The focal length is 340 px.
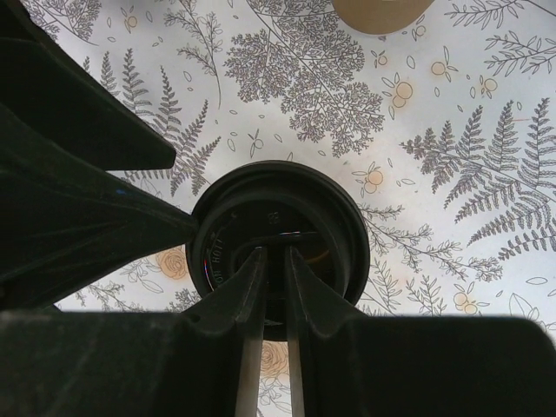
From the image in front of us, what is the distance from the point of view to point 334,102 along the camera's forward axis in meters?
0.234

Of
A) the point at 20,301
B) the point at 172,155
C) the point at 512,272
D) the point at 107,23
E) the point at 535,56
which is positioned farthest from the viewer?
the point at 107,23

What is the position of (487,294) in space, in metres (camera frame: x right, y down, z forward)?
(0.146, 0.057, 0.236)

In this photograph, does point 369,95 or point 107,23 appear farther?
point 107,23

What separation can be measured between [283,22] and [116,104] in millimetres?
138

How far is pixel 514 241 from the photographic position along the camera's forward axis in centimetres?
22.7

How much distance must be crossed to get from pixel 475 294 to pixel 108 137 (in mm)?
249

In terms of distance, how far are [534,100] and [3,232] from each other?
0.911 feet

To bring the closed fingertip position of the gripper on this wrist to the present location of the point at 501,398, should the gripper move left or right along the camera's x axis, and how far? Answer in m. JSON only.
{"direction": "right", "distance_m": 0.021}

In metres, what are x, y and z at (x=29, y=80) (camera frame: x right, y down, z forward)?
(-0.092, -0.049, 0.125)

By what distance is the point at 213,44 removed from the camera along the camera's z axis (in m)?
0.243

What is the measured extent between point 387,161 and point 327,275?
0.122 metres

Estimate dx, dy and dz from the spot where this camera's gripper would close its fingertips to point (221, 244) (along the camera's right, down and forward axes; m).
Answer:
(-0.024, -0.005, 0.004)

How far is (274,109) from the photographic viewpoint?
0.797ft

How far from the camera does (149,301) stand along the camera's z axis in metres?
0.289

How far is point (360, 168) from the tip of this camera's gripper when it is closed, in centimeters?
11.7

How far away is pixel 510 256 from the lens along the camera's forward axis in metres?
0.229

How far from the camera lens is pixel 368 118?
23.2 centimetres

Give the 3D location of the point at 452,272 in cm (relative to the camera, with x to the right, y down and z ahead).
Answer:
(12.2, 4.2, 23.8)

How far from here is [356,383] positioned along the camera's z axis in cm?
3.6

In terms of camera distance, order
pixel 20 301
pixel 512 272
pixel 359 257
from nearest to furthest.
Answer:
pixel 20 301 → pixel 359 257 → pixel 512 272

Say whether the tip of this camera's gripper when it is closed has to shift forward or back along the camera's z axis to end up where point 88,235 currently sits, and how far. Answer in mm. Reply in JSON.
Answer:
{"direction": "back", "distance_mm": 32}

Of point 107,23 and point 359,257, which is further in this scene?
point 107,23

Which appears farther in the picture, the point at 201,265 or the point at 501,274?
the point at 501,274

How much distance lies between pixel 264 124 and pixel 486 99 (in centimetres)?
14.6

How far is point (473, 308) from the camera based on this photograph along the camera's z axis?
240 millimetres

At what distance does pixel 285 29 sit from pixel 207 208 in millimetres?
147
